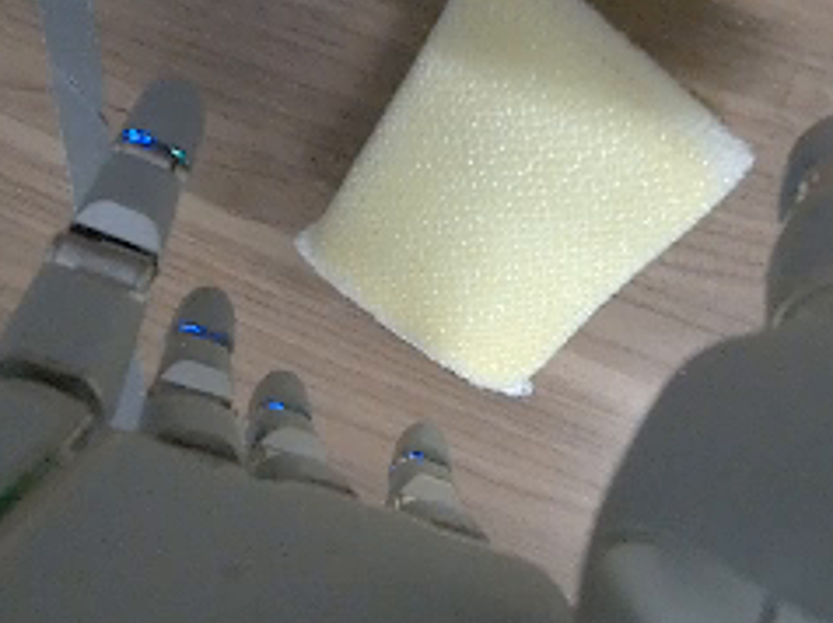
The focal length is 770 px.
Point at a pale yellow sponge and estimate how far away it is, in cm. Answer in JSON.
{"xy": [526, 159], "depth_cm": 17.7}
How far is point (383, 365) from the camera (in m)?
0.262
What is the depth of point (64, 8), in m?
0.219
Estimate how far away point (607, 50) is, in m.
0.161
